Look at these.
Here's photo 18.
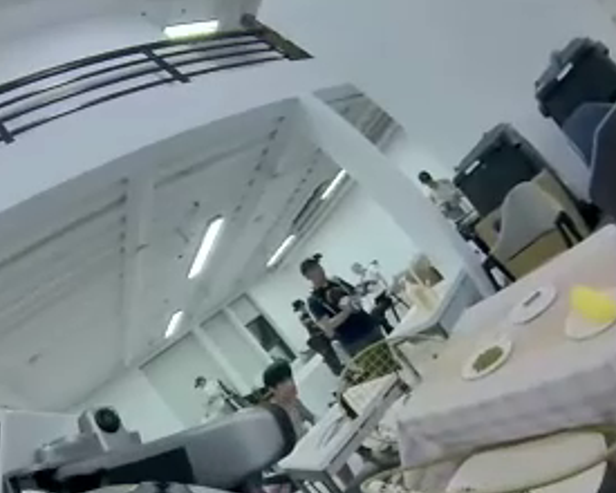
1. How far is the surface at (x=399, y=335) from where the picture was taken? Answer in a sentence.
The depth of the surface at (x=399, y=335) is 2.44 meters.
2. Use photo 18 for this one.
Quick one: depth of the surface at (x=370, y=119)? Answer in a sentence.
The camera sees the surface at (x=370, y=119) at a depth of 5.56 meters.
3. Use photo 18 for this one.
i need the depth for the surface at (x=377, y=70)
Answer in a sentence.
The surface at (x=377, y=70) sits 3.36 meters from the camera.
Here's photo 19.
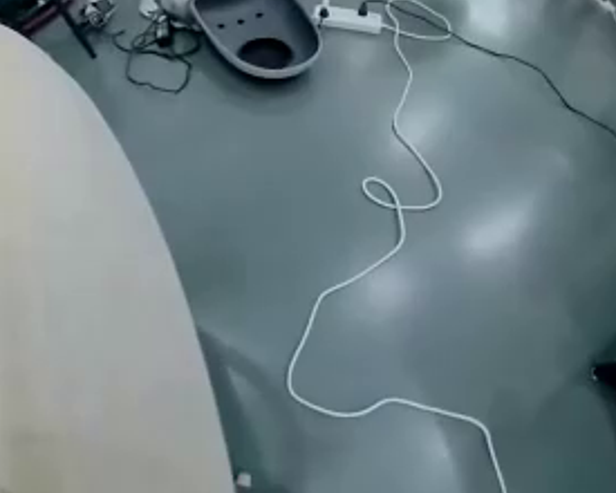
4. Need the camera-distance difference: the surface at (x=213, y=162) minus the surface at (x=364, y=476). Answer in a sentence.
Compared with the surface at (x=364, y=476), the surface at (x=213, y=162) is farther from the lens by 0.26 meters.
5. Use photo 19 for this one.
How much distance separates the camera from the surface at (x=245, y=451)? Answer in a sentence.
The camera's distance to the surface at (x=245, y=451) comes out to 0.60 meters.
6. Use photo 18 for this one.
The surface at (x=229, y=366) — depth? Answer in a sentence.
The surface at (x=229, y=366) appears at a camera distance of 5.19 meters.
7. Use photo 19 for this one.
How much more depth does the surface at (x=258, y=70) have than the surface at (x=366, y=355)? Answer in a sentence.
Subtracting the depth of the surface at (x=366, y=355) from that of the surface at (x=258, y=70) gives 0.22 meters.
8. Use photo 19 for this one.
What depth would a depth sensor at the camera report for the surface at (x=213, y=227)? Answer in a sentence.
The surface at (x=213, y=227) appears at a camera distance of 0.79 meters.
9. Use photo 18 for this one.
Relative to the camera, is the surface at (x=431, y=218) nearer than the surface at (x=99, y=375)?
yep
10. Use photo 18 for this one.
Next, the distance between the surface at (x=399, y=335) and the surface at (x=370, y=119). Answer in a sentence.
Between the surface at (x=399, y=335) and the surface at (x=370, y=119), the distance is 4.04 meters.
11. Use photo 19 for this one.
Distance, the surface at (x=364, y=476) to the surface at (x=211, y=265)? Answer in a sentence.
distance from the surface at (x=364, y=476) to the surface at (x=211, y=265) is roughly 0.55 meters
